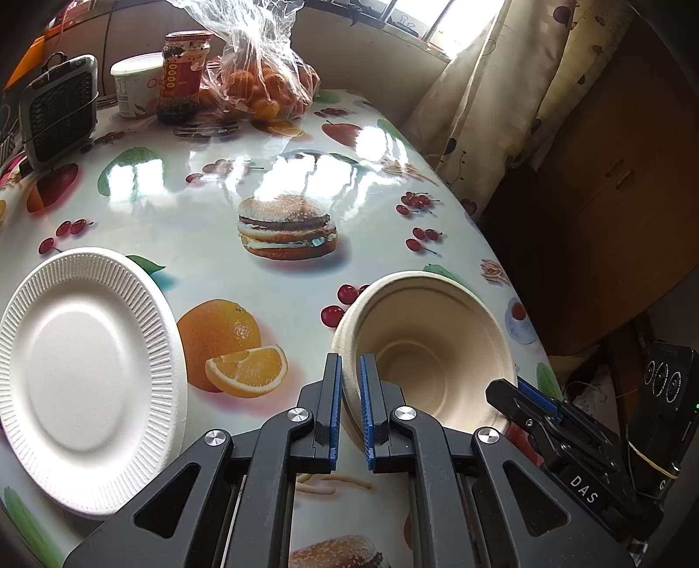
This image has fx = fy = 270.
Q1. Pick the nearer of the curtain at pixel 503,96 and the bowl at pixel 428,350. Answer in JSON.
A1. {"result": "bowl"}

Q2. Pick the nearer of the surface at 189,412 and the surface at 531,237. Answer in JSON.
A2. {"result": "surface at 189,412"}

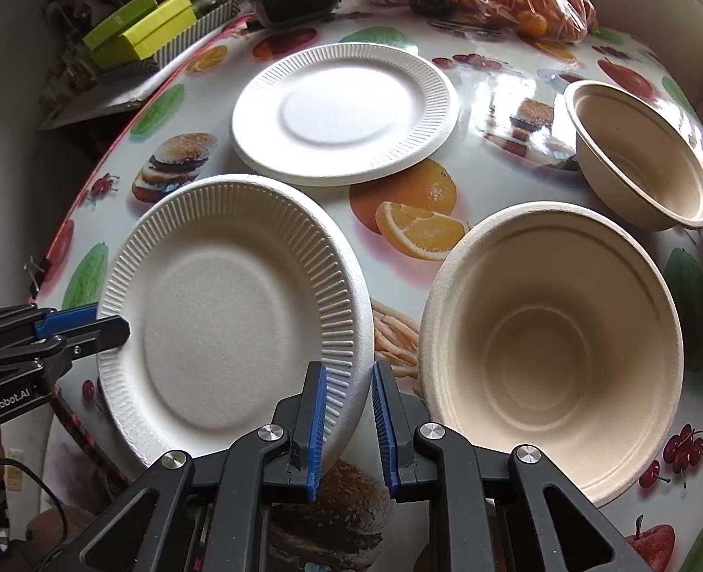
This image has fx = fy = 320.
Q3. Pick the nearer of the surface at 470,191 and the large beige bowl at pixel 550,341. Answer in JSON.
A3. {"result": "large beige bowl at pixel 550,341"}

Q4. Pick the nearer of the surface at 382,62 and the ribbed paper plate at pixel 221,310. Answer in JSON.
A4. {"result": "ribbed paper plate at pixel 221,310"}

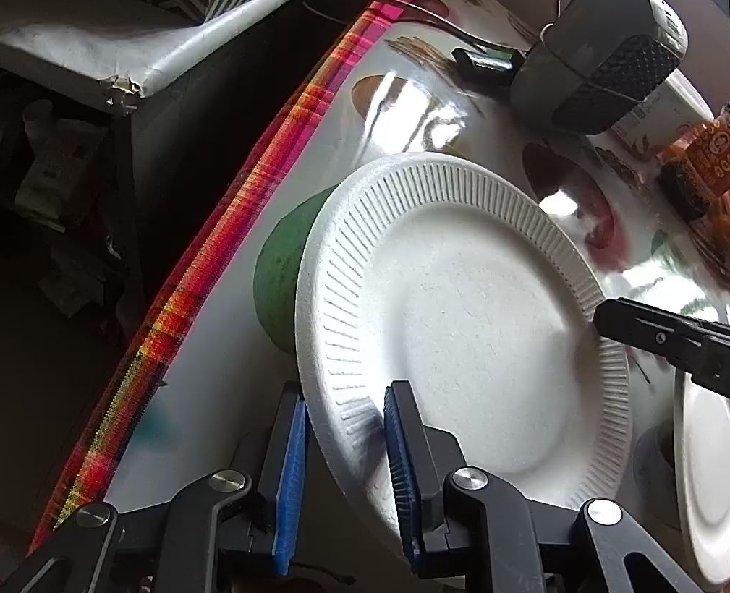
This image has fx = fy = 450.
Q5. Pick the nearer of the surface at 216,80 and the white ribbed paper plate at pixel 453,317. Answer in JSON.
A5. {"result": "white ribbed paper plate at pixel 453,317"}

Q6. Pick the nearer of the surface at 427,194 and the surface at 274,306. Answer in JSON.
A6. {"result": "surface at 274,306"}

